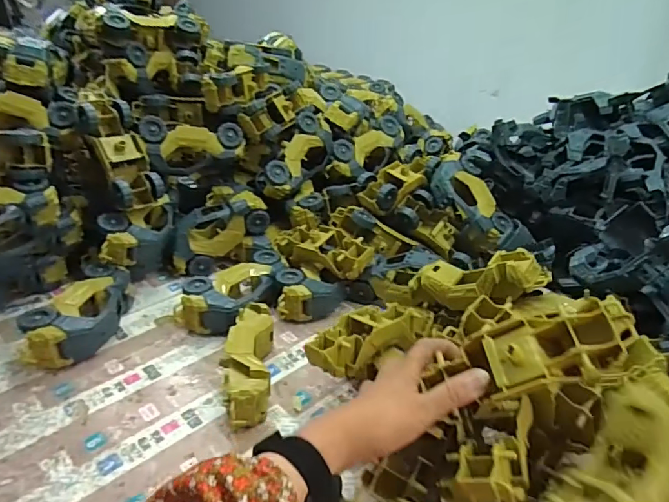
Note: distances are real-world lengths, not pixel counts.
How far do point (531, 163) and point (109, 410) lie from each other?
709 millimetres

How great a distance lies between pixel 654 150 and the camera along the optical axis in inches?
22.73

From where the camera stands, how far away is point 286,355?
2.063 ft

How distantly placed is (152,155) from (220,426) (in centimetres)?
42.1

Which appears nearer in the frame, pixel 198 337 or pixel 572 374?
pixel 572 374

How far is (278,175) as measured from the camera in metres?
0.77

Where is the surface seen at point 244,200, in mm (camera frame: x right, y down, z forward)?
(-137, -77, 763)

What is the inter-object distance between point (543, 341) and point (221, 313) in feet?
1.32

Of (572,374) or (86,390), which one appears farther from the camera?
(86,390)

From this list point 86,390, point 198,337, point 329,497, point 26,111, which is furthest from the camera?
point 26,111

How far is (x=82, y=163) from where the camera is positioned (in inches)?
31.61

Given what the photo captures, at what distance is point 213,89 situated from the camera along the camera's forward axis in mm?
780

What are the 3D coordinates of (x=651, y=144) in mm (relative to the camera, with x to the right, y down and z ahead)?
(404, -135, 585)

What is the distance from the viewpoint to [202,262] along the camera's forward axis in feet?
2.54

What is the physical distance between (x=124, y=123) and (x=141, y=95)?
17.2 cm

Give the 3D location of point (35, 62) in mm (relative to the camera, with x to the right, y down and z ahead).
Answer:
(-466, -295, 798)

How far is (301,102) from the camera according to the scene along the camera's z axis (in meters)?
0.89

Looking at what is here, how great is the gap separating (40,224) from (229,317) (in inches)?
11.03

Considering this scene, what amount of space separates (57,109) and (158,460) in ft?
1.75

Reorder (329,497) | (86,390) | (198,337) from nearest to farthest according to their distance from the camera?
(329,497) < (86,390) < (198,337)

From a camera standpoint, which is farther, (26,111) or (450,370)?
(26,111)

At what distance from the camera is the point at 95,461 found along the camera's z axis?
19.65 inches

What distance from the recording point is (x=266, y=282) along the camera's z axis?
2.265ft
